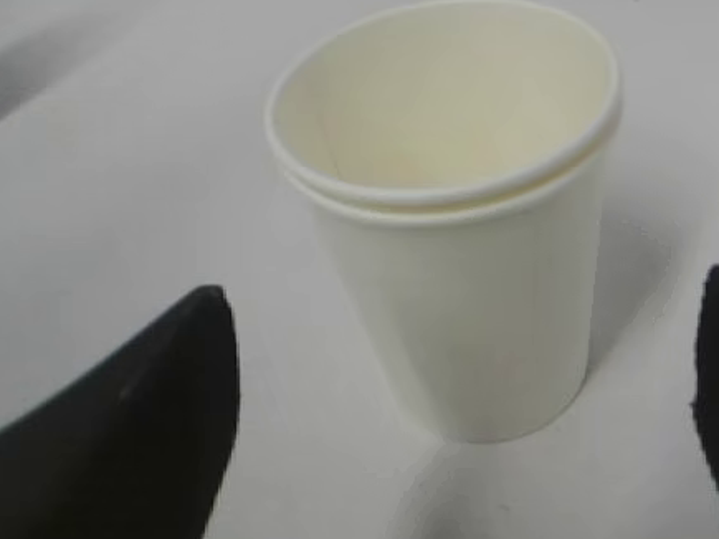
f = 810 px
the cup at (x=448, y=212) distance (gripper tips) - 2.8 centimetres.
